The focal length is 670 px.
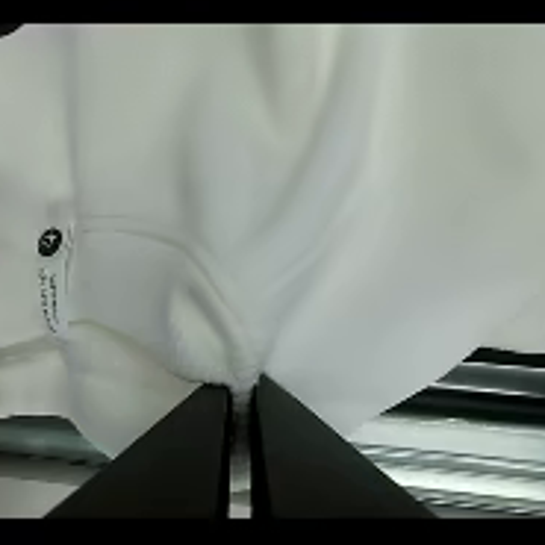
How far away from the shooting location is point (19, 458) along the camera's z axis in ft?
1.03

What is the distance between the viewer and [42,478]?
0.31 meters

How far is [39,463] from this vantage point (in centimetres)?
31.5

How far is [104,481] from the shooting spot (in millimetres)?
123

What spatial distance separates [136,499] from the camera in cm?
12.1
